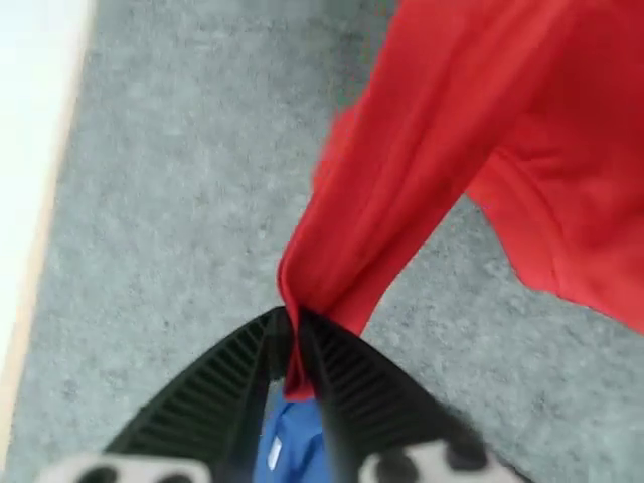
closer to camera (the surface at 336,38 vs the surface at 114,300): the surface at 336,38
